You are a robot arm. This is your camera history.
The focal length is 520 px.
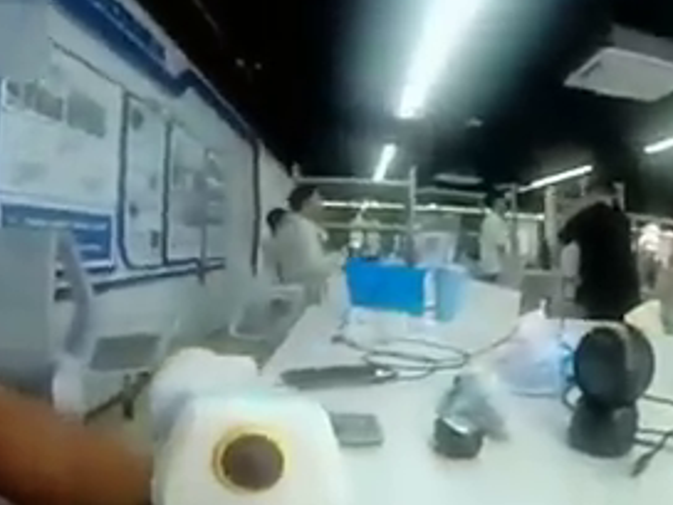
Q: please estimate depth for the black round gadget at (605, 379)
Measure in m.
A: 0.49
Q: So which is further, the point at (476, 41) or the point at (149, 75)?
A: point at (476, 41)
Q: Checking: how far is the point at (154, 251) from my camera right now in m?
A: 3.26
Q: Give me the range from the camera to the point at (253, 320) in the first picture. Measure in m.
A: 3.11
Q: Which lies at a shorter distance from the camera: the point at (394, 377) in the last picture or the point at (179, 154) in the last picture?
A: point at (394, 377) in the last picture
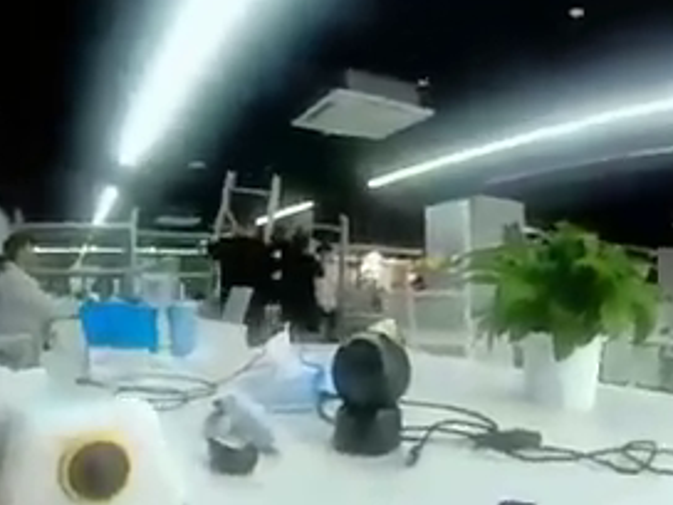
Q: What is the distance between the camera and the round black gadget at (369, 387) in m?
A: 0.58
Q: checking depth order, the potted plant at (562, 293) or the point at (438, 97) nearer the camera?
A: potted plant at (562, 293)
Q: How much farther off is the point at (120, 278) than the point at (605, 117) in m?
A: 1.34
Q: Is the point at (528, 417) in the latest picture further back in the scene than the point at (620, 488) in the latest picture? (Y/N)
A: Y.
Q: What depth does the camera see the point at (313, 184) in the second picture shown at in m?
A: 5.56
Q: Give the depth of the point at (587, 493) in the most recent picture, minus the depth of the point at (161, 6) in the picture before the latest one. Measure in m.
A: -2.76
